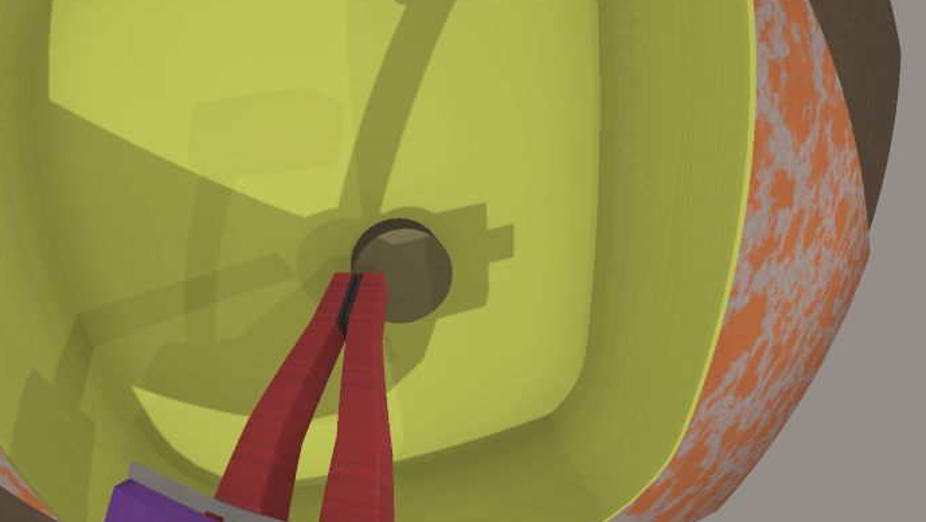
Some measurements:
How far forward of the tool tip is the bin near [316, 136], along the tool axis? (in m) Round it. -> 0.03 m
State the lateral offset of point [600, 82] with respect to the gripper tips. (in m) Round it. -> right: 0.10 m
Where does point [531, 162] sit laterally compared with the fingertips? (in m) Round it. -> right: 0.07 m
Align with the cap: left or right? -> right
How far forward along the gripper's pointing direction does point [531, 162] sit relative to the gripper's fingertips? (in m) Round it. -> 0.06 m
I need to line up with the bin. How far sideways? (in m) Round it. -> left: 0.02 m
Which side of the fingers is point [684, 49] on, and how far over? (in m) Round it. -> right: 0.12 m
